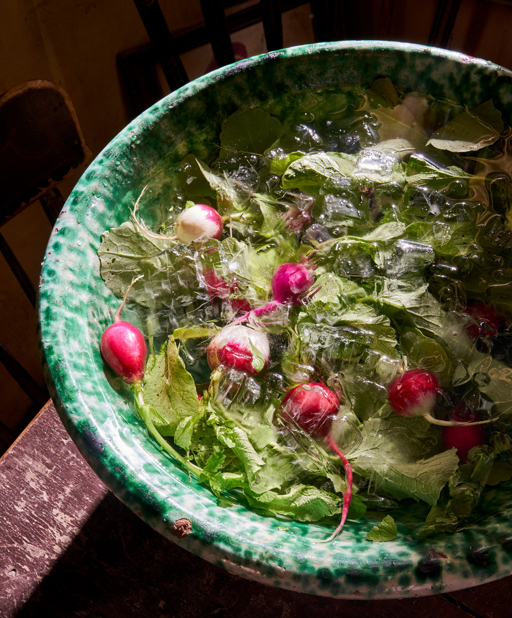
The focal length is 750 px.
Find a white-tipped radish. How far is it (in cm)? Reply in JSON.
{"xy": [318, 424], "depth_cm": 41.0}
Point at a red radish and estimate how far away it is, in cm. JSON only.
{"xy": [133, 368], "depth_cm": 42.6}
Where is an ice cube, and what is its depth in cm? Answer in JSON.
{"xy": [409, 259], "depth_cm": 44.1}
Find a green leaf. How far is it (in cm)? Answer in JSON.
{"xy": [404, 457], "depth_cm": 40.9}
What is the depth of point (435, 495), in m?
0.386
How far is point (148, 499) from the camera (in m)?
0.366
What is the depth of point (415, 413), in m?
0.412
